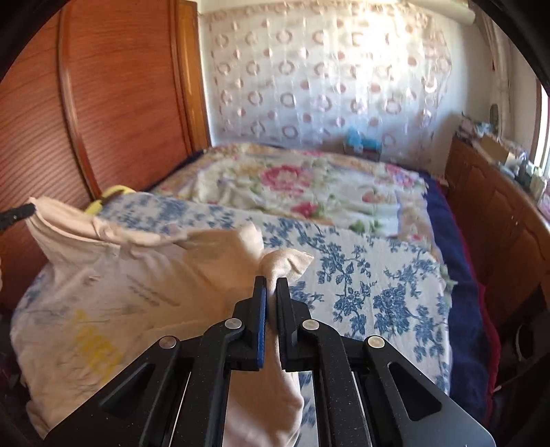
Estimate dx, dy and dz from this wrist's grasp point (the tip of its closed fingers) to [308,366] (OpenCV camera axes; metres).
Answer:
(0.013, 0.014, -0.065)

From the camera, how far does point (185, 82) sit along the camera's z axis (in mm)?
988

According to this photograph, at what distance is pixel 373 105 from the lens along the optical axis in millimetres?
1419

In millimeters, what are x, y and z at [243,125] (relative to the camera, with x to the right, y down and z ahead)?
(-262, -1035, 1956)

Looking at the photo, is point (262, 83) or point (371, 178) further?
point (262, 83)

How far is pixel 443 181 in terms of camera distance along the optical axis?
4.643 feet

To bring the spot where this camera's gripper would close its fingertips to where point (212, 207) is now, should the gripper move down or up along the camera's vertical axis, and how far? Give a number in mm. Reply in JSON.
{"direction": "up", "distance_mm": 72}

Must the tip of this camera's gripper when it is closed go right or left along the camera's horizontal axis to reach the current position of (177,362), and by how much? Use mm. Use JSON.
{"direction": "left", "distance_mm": 33}

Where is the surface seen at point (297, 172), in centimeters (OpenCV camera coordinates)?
(14.9, -28.5, 106.8)

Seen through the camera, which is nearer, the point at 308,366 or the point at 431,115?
the point at 308,366

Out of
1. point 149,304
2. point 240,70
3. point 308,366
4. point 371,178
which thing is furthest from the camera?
point 240,70

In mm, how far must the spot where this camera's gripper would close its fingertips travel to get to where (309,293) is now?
115

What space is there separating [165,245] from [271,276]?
0.739 feet

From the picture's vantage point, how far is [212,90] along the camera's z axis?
1.786 m

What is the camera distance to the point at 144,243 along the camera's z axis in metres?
0.283

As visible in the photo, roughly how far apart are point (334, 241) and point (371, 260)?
59 mm

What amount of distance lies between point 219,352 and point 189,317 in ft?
0.561

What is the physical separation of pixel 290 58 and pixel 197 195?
4.895 ft

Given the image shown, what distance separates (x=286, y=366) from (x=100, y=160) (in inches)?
40.26

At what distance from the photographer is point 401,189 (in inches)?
36.06

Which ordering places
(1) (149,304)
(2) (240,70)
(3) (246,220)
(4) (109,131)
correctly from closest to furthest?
(1) (149,304) → (3) (246,220) → (4) (109,131) → (2) (240,70)

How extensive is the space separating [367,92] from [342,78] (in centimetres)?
24.3

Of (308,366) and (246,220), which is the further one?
(246,220)

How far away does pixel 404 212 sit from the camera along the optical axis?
772 mm

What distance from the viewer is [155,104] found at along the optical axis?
87.1 cm

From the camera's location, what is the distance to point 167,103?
945 millimetres

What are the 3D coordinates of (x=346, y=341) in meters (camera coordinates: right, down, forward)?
(0.030, 0.045, 0.070)
